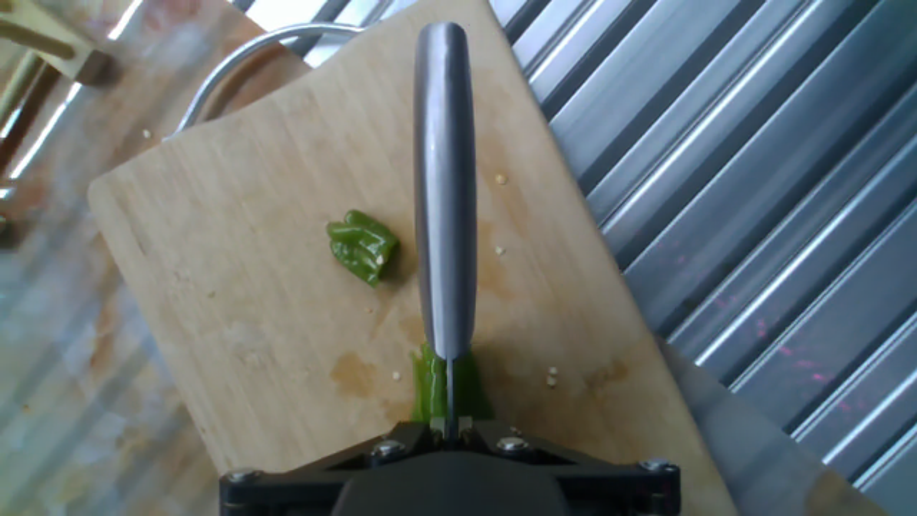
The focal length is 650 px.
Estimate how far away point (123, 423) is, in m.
0.37
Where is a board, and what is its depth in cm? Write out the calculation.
Position in the image: (288, 341)
Edges: (205, 441), (604, 244)
Apparent size = sqrt((604 - 205)**2 + (441 - 244)**2) = 445 px
Physical size ~ 23.3 cm
Depth = focal length * physical size / apparent size = 650 * 23.3 / 445 = 34.0 cm
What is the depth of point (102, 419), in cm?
37.3
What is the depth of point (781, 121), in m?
0.32
